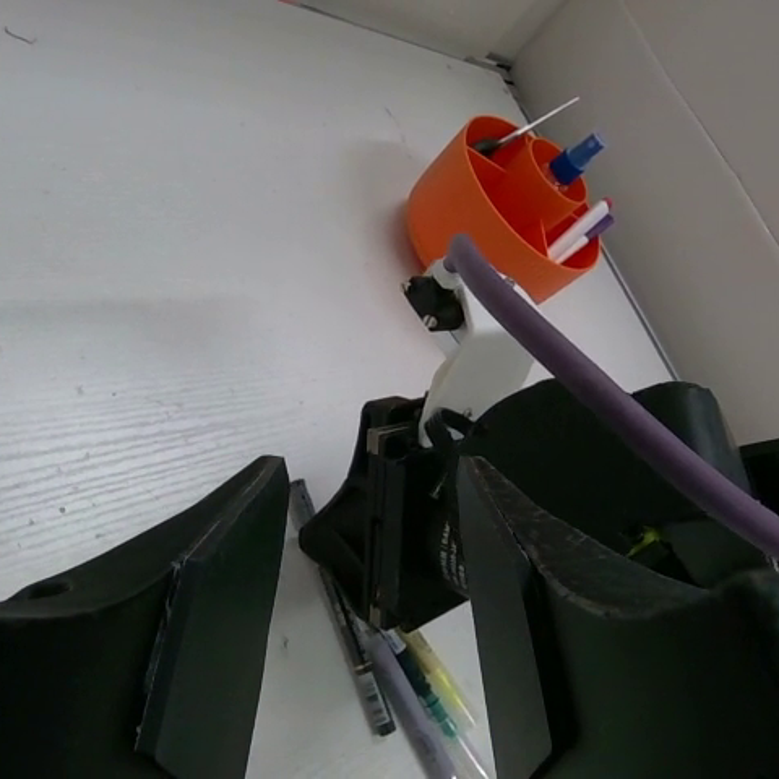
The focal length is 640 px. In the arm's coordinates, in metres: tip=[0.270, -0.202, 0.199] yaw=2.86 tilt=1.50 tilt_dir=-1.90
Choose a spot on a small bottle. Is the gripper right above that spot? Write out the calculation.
Small bottle: pixel (576, 159)
Where the gripper would land: (139, 637)
Error right in the image ~ 0.199 m
Error up in the image ~ 0.333 m
Image right, in the arm's axes = (cos(yaw), sin(yaw)) = (cos(2.86), sin(2.86)) = (-0.961, 0.278)
Image up, in the arm's axes = (-sin(yaw), cos(yaw)) = (-0.278, -0.961)
Move = error right * image right + error up * image up = 0.199 * (-0.961, 0.278) + 0.333 * (-0.278, -0.961) = (-0.284, -0.265) m
Target = tip + move = (0.270, -0.202) + (-0.284, -0.265) = (-0.014, -0.467) m
Distance to move = sqrt((-0.284)**2 + (-0.265)**2) = 0.388 m
Lined up (within 0.02 m)? 0.388 >= 0.02, so no
